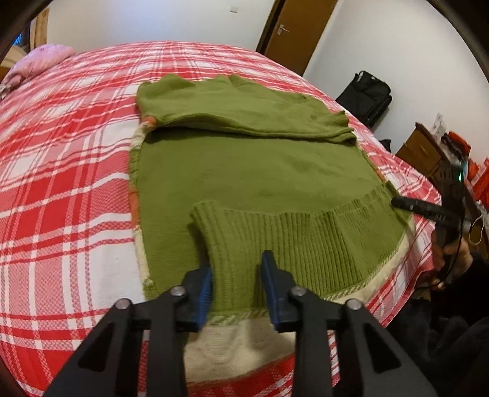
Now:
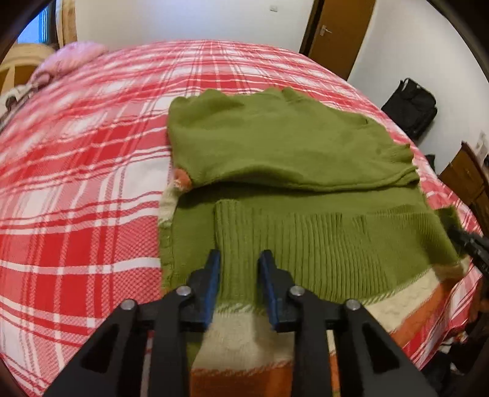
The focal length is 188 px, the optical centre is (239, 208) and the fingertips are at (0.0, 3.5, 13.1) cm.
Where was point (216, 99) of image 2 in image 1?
[174, 79]
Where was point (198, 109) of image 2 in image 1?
[160, 87]
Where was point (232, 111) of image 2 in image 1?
[187, 89]
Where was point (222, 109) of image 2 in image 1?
[179, 88]
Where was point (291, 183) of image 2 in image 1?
[229, 127]
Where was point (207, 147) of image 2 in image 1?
[168, 107]
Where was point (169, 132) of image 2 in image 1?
[138, 103]
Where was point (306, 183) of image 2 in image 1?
[241, 128]
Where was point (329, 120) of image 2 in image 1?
[268, 96]
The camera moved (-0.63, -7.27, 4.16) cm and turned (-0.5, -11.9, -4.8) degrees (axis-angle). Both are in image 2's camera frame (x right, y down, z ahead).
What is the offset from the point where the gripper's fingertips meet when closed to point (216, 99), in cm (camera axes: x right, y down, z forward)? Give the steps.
Same point in image 1: (174, 79)
Lens distortion: too large to triangulate
Estimated depth ≈ 19.7 cm
Right of the camera ≈ -2.7 cm
Down from the camera ≈ -13.2 cm
Offset = (right, down, depth) - fingertips = (-2.7, -13.2, 19.7) - (0.0, 3.5, 13.1) = (-2.7, -16.7, 6.6) cm
Between the fingers? no
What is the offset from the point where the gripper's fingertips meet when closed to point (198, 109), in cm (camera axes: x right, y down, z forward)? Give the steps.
Same point in image 1: (160, 87)
Lens distortion: too large to triangulate
Estimated depth ≈ 18.9 cm
Right of the camera ≈ -4.6 cm
Down from the camera ≈ -11.3 cm
Offset = (right, down, depth) - fingertips = (-4.6, -11.3, 18.9) - (0.0, 3.5, 13.1) = (-4.6, -14.8, 5.8) cm
Between the fingers? no
